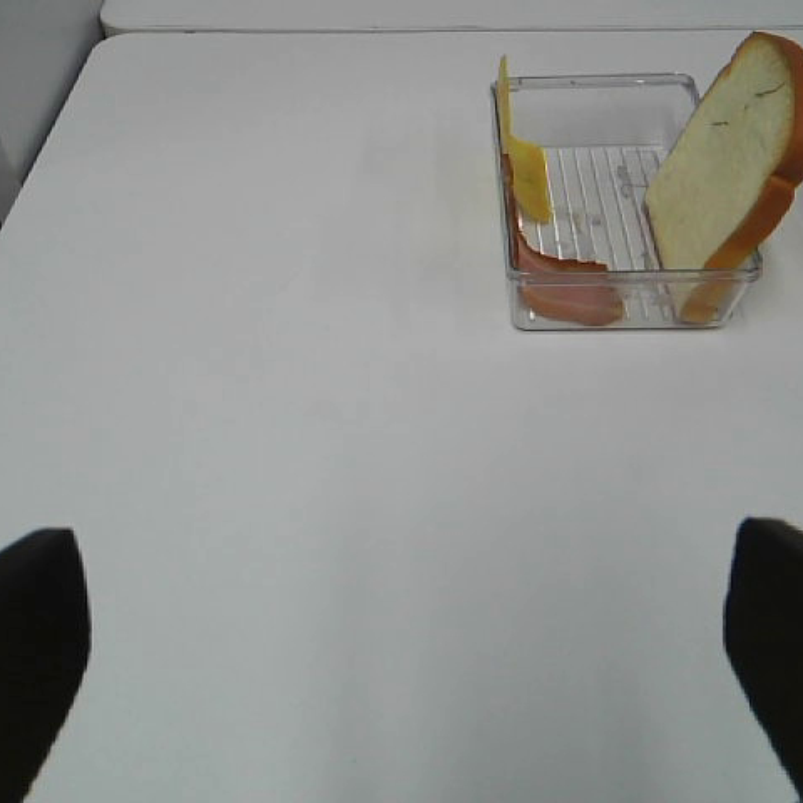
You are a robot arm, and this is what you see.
State the distance between the gripper fingertips and the bread seen at (736,168). 378 millimetres from the fingertips.
